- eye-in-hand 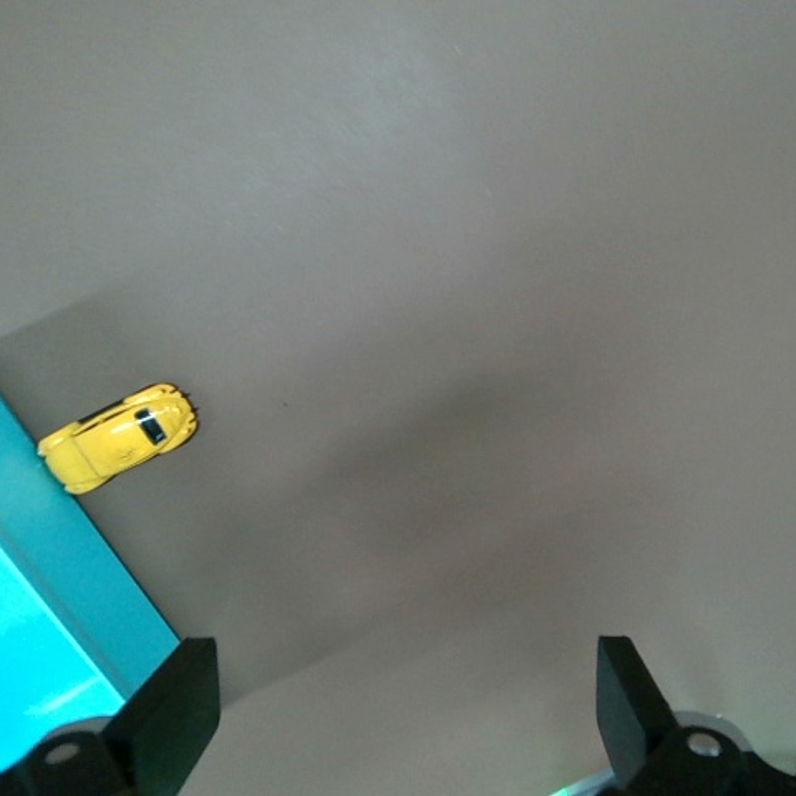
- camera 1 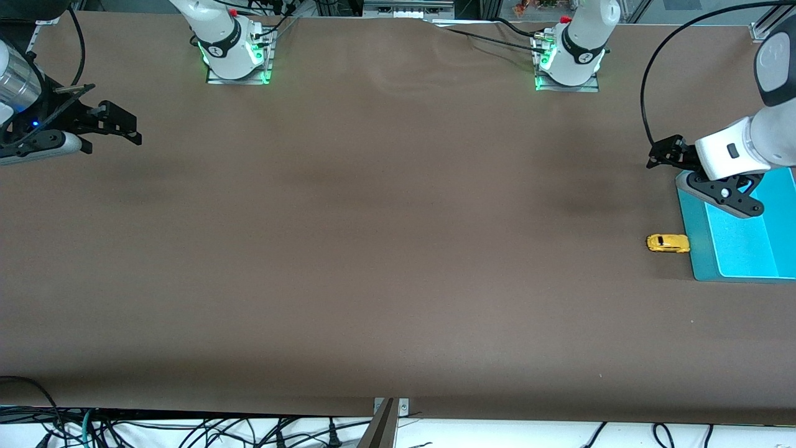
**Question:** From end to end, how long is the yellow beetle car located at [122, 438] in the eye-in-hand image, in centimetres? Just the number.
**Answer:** 10.8

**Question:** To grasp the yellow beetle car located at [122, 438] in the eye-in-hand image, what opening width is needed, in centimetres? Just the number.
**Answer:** 4.3

